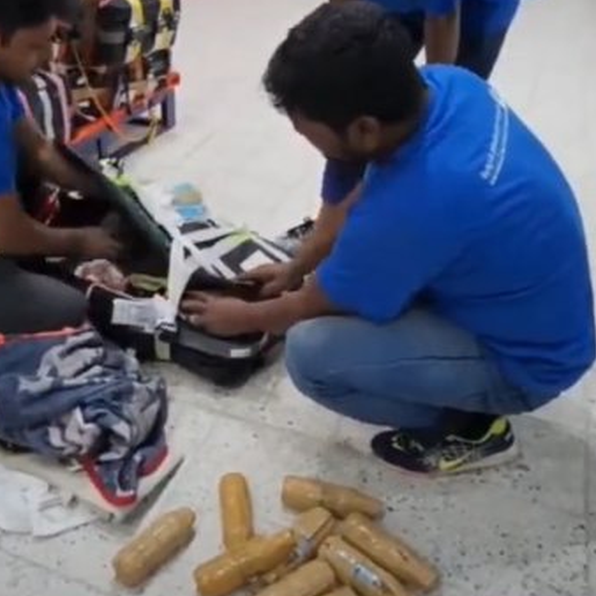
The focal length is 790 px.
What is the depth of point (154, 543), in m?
1.31
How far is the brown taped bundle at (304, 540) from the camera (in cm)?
133.5
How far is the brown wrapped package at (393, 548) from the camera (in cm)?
130.7
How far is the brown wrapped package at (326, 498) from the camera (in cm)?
140.1
